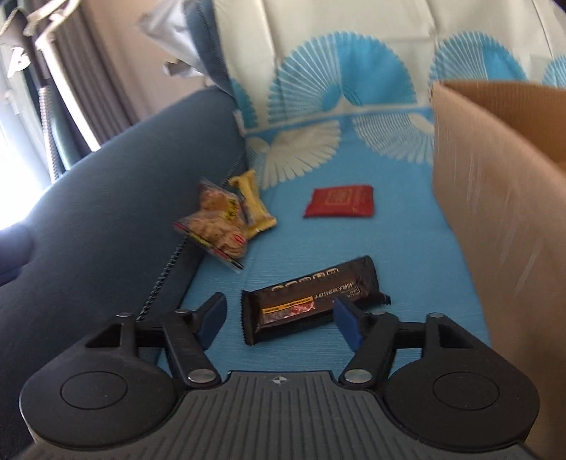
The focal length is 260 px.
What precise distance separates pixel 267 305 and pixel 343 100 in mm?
376

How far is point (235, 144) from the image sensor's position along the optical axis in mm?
426

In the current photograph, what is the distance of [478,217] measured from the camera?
0.157 meters

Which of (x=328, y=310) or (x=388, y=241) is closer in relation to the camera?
(x=328, y=310)

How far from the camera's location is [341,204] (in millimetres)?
297

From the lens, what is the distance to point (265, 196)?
0.375 metres

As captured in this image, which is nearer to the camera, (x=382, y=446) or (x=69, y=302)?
(x=382, y=446)

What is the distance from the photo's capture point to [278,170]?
0.417m

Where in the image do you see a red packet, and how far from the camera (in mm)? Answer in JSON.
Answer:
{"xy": [340, 202], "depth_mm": 301}

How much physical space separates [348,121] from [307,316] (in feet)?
1.180

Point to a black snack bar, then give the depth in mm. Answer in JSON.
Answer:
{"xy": [311, 301], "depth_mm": 202}

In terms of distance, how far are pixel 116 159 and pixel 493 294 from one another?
0.361m

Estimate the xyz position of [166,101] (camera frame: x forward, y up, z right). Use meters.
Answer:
(0.725, 0.444, -0.371)

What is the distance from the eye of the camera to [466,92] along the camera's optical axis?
0.604ft

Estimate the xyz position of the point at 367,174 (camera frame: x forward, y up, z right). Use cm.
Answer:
(33.9, 8.5, 11.7)

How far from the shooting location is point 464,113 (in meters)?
0.140

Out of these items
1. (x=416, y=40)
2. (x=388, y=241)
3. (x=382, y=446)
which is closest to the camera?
(x=382, y=446)

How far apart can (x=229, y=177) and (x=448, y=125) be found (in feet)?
1.021

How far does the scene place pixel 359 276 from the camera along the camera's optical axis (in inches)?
8.16
